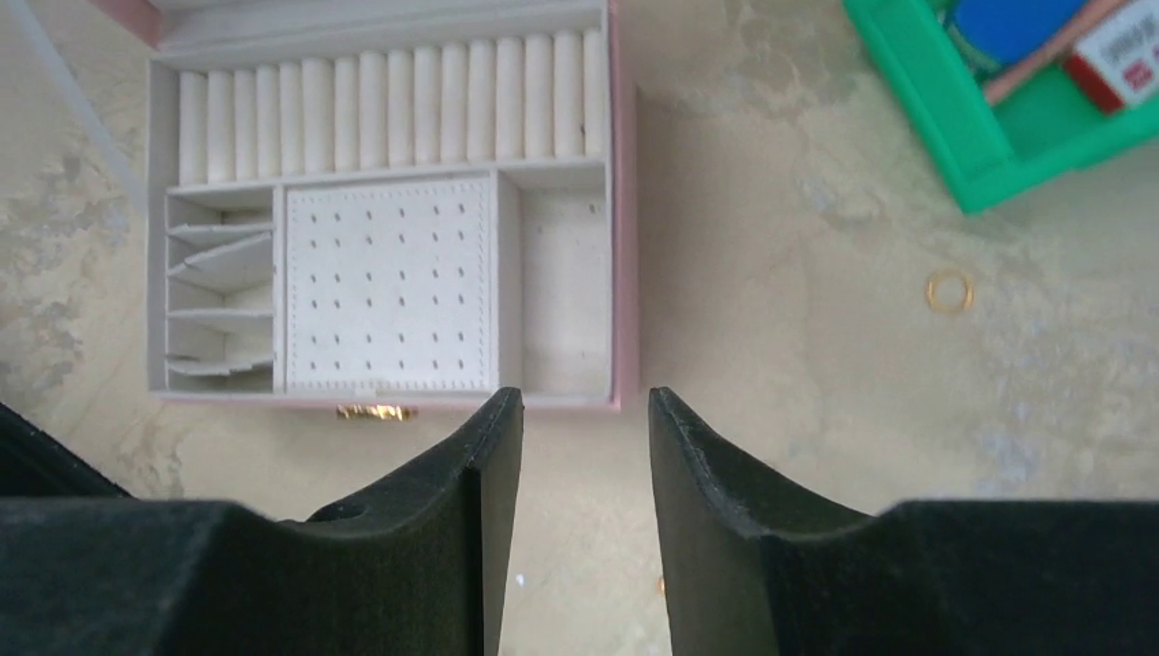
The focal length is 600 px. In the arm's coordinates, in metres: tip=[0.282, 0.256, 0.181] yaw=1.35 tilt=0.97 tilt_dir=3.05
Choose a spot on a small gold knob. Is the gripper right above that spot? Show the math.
Small gold knob: pixel (388, 413)
Spot straight below the gripper: (632, 388)
Offset right in the image ~ -0.114 m
Offset up in the image ~ -0.012 m
Image right, in the arm's axes = (cos(yaw), sin(yaw)) = (cos(1.35), sin(1.35)) = (0.219, 0.976)
Image up, in the arm's axes = (-sin(yaw), cos(yaw)) = (-0.976, 0.219)
Move = offset right * image right + offset up * image up = -0.114 * (0.219, 0.976) + (-0.012) * (-0.976, 0.219) = (-0.013, -0.114) m
Target = tip + move = (0.282, 0.256) + (-0.013, -0.114) = (0.269, 0.142) m
Distance to move = sqrt((-0.013)**2 + (-0.114)**2) = 0.115 m
Lined up (within 0.02 m)? 0.115 >= 0.02, so no
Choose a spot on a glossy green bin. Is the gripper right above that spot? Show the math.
Glossy green bin: pixel (1003, 146)
Spot straight below the gripper: (632, 388)
Offset right in the image ~ 0.154 m
Offset up in the image ~ 0.101 m
Image right, in the arm's axes = (cos(yaw), sin(yaw)) = (cos(1.35), sin(1.35)) = (0.219, 0.976)
Image up, in the arm's axes = (-sin(yaw), cos(yaw)) = (-0.976, 0.219)
Move = offset right * image right + offset up * image up = 0.154 * (0.219, 0.976) + 0.101 * (-0.976, 0.219) = (-0.065, 0.172) m
Target = tip + move = (0.282, 0.256) + (-0.065, 0.172) = (0.217, 0.428) m
Distance to move = sqrt((-0.065)**2 + 0.172**2) = 0.184 m
Lined up (within 0.02 m)? 0.184 >= 0.02, so no
